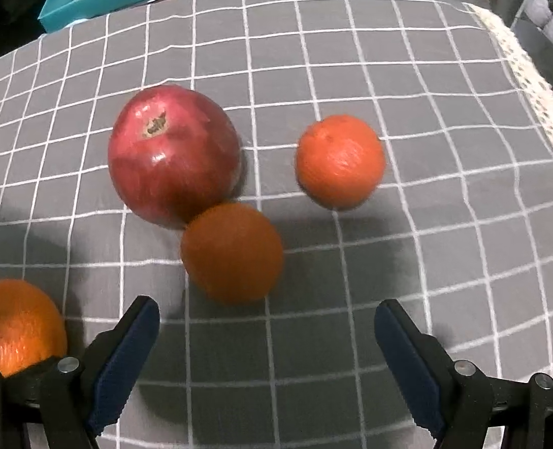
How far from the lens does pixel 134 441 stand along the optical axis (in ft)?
0.379

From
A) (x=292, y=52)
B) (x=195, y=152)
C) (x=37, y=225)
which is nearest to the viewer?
(x=195, y=152)

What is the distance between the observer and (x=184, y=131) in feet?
0.401

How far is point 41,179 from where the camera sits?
0.585 ft

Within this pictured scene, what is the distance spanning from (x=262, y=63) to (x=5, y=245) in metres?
0.227

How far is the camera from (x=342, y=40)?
199 mm

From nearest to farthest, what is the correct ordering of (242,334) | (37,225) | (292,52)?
1. (242,334)
2. (37,225)
3. (292,52)

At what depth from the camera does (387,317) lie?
0.328 ft

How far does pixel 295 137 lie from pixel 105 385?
0.161 metres

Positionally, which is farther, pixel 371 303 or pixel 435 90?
pixel 435 90

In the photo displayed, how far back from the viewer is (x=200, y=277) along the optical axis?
0.418 ft

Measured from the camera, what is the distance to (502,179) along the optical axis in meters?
0.155

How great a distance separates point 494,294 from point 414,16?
211mm

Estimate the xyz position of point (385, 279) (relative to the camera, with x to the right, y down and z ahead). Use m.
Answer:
(0.055, 0.028, 0.150)

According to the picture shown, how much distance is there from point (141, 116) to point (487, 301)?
19.8 cm

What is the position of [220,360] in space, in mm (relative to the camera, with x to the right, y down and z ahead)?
(-26, 65, 139)

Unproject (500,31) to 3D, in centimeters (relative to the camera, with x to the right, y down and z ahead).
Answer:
(20.2, -16.9, 18.4)

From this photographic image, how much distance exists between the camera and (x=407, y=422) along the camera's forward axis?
12.1 cm

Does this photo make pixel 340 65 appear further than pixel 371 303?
Yes

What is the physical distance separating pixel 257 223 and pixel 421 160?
11.0 cm

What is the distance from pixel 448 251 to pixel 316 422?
0.110 m

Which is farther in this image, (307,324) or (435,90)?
(435,90)

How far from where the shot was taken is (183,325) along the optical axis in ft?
0.479
